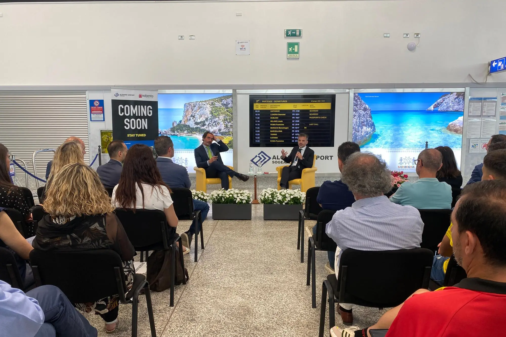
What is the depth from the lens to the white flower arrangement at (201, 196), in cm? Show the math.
Edges: (191, 192), (209, 197)
Real size parallel to the image plane ≈ 30.4 cm
Size in the image = √((209 − 191)² + (197 − 192)²) = 19 px
Focal length ≈ 330 px
Depth = focal length × real size ÷ size in the image = 330 × 30.4 ÷ 19 = 528.0 cm
